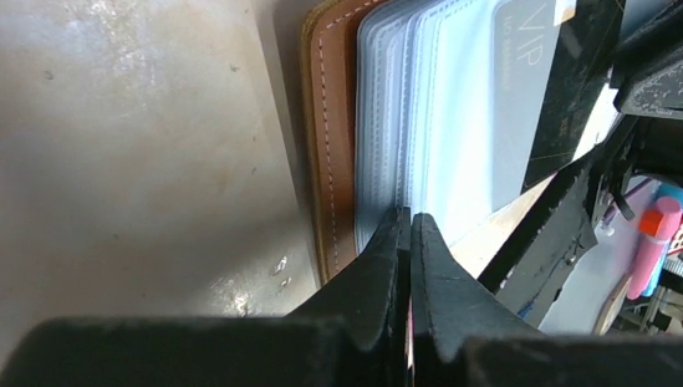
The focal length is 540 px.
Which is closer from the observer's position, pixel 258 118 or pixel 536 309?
pixel 258 118

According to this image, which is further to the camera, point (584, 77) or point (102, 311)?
point (584, 77)

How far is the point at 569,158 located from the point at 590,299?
1.549 feet

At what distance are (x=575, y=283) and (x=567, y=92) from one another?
0.36m

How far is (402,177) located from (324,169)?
0.076 ft

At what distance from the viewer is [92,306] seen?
9.9cm

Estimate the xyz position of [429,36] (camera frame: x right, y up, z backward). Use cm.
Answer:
(1.9, 3.3, -11.2)

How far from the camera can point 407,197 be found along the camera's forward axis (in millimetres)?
139

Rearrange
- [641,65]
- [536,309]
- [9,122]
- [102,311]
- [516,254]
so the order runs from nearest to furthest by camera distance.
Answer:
[9,122], [102,311], [641,65], [516,254], [536,309]

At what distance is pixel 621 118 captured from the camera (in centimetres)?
38.5

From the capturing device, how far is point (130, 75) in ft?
0.28

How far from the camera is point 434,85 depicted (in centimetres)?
12.3

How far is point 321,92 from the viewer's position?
112mm

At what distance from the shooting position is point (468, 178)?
0.16m

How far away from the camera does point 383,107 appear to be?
0.12 metres

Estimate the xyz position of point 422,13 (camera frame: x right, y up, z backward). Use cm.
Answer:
(1.7, 3.7, -10.8)

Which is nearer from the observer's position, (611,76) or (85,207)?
(85,207)

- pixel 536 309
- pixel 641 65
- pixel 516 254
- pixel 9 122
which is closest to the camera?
pixel 9 122

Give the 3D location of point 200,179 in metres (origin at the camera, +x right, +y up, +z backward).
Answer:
(-0.026, 0.003, -0.105)

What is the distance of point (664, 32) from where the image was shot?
6.66 inches

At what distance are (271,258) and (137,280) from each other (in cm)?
3.4

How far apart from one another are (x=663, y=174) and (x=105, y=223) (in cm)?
43.8

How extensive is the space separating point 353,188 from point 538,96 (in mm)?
71
